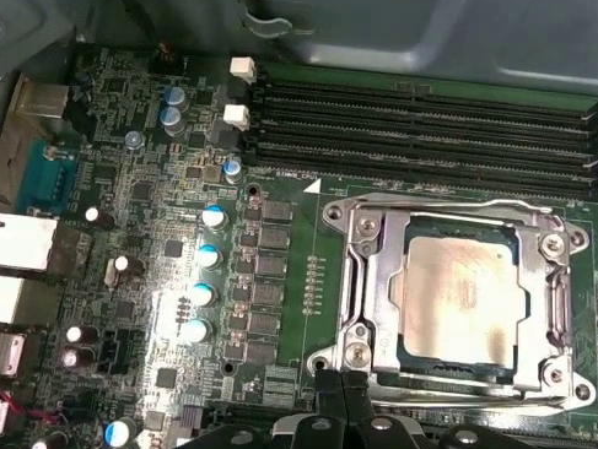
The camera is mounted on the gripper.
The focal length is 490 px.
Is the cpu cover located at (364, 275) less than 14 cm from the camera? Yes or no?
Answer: No.
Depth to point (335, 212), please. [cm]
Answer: About 18.8 cm.
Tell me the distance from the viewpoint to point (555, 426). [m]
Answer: Roughly 0.170 m from the viewpoint.
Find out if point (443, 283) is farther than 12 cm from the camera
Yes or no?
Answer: Yes.
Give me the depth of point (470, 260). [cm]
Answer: 17.5 cm from the camera.
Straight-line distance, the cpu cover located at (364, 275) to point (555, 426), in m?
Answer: The distance is about 0.085 m.
